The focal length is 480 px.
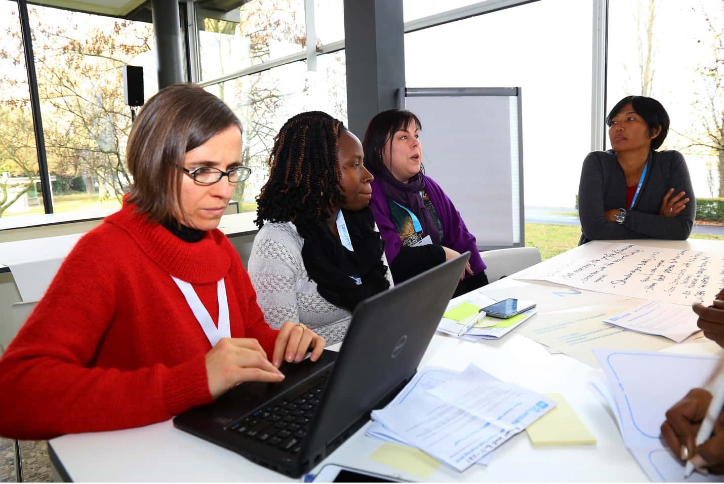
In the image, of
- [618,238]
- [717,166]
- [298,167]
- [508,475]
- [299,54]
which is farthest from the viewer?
[299,54]

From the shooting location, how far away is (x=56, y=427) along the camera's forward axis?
2.69 ft

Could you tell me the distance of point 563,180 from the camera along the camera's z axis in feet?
12.9

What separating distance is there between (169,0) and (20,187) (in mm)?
3195

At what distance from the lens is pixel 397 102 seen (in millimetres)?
3785

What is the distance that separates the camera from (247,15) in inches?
252

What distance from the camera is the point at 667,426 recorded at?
0.76 m

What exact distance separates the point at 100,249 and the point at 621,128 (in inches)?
109

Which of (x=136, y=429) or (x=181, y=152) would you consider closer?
(x=136, y=429)

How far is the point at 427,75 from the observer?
4387mm

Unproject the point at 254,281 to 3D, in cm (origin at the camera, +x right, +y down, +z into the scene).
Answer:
(-34, 12, 151)

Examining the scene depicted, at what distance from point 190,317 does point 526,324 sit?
897 mm

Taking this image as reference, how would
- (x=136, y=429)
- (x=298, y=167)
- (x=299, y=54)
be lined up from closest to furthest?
(x=136, y=429) → (x=298, y=167) → (x=299, y=54)

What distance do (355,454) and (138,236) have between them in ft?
2.14

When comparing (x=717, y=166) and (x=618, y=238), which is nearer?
(x=618, y=238)

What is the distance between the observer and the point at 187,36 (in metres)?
7.41

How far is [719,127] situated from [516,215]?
1.39 m

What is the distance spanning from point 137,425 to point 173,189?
18.9 inches

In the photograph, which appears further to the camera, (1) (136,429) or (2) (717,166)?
(2) (717,166)

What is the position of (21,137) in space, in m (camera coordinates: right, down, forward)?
(-4.07, -1.24, 5.78)

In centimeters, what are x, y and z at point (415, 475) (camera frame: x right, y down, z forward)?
(8, 34, 70)

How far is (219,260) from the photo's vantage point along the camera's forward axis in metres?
1.20

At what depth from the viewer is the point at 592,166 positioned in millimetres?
2783
